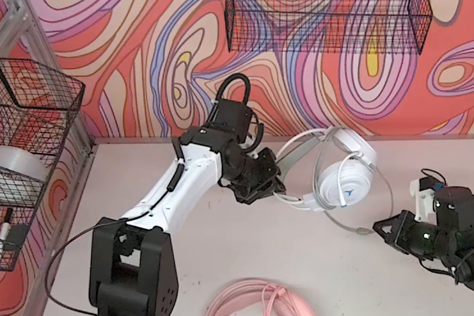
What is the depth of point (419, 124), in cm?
126.4
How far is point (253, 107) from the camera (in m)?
1.209
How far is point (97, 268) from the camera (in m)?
0.559
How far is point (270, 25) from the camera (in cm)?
105.0
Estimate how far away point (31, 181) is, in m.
0.726
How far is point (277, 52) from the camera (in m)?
1.098
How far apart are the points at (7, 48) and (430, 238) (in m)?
0.835
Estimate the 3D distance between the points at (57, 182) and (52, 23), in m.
0.367
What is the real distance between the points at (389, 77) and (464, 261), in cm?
58.9
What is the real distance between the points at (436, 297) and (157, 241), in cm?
63.5
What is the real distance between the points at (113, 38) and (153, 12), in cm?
12.0
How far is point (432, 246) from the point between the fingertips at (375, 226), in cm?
14.6
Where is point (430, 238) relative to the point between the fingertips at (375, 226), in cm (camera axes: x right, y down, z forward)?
6.9, 0.9, -13.2
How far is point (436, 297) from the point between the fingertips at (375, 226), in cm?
20.0
